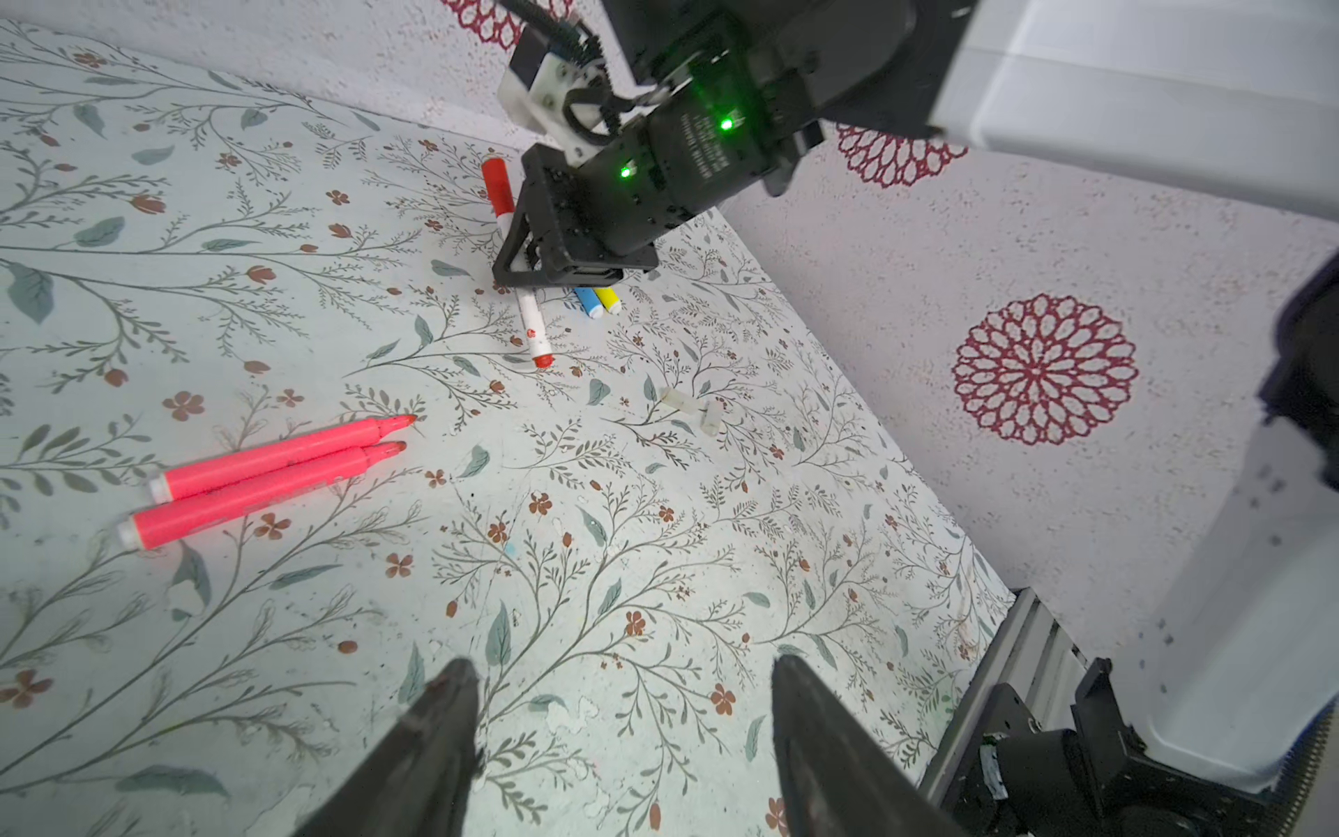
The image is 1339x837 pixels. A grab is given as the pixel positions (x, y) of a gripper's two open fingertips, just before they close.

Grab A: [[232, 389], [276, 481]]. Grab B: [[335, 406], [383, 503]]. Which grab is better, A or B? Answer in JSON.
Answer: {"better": "B", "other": "finger_hits_object"}

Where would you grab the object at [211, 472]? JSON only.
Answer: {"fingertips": [[275, 433], [313, 514]]}

